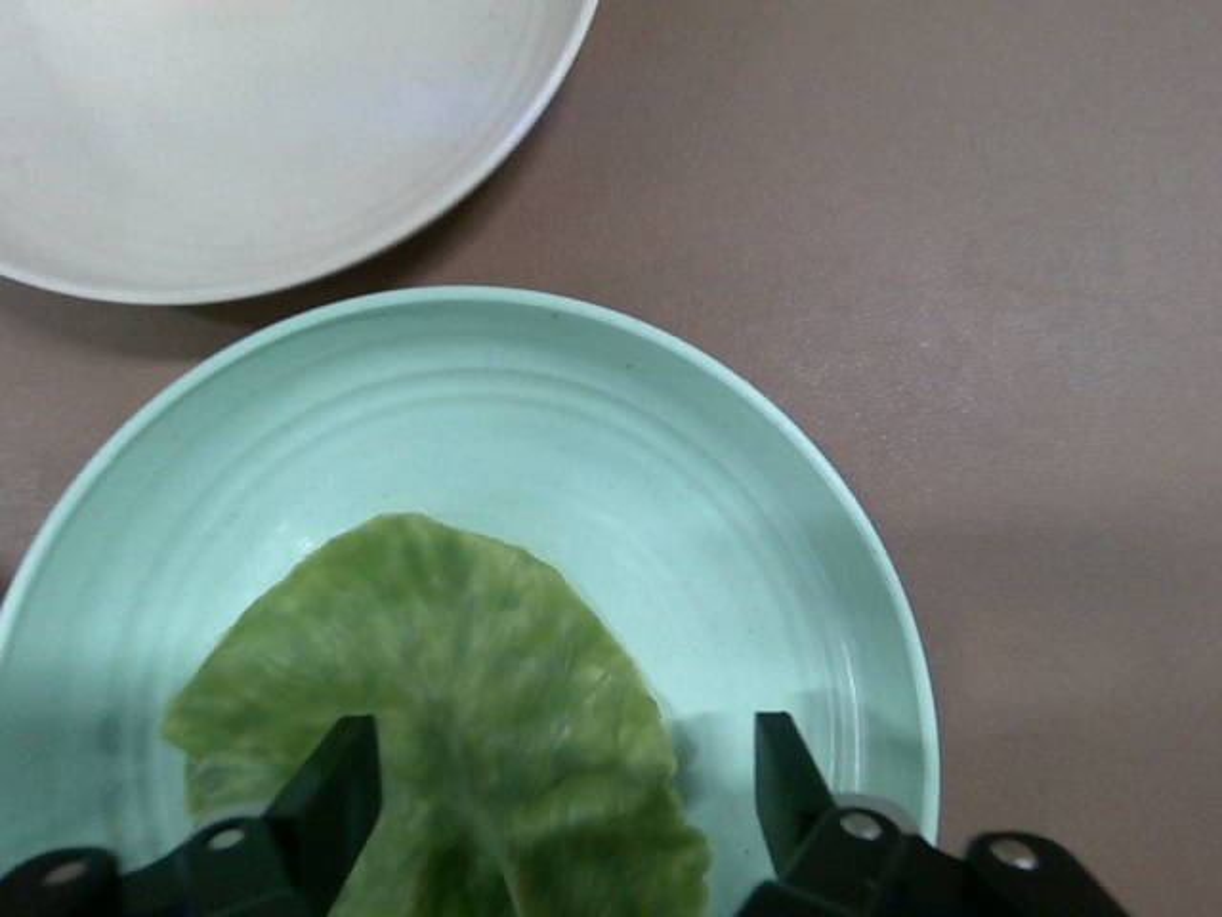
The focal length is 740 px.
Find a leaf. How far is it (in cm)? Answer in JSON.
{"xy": [531, 801], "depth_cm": 15.2}
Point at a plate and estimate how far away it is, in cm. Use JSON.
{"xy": [548, 425], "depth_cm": 17.0}
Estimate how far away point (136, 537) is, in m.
0.16
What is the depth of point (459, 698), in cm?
15.8
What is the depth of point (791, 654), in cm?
16.9
